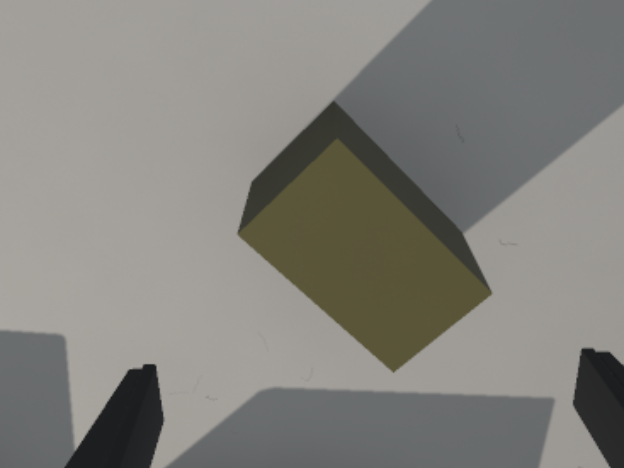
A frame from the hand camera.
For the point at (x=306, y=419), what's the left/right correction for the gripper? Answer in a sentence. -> The horizontal offset in the image from the tool tip to the point at (x=306, y=419) is 1.2 cm to the left.
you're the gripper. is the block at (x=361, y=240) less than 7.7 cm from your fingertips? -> yes
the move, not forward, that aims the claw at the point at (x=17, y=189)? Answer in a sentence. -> Before approaching the point at (x=17, y=189), the arm must first move 9.5 cm to the left and 1.2 cm up.
